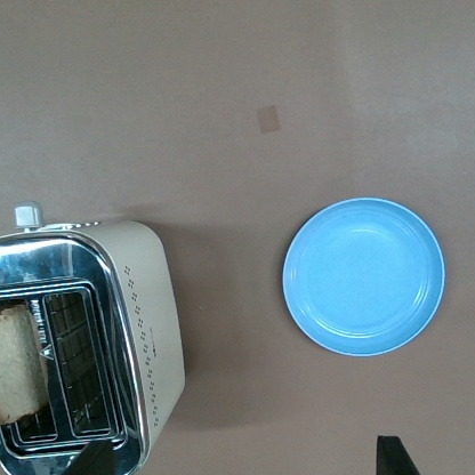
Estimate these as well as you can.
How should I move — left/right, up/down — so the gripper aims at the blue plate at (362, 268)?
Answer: Right: 4.6in; up: 1.6in
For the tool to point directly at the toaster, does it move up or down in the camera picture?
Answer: Up
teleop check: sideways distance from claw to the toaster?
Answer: Left: 6.0in
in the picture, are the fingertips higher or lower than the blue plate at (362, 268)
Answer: Lower
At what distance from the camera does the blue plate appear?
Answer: Approx. 21.9in
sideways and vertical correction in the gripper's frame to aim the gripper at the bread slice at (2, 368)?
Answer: Left: 8.9in; down: 1.3in
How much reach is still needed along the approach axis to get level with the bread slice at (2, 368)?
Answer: Approx. 8.3in
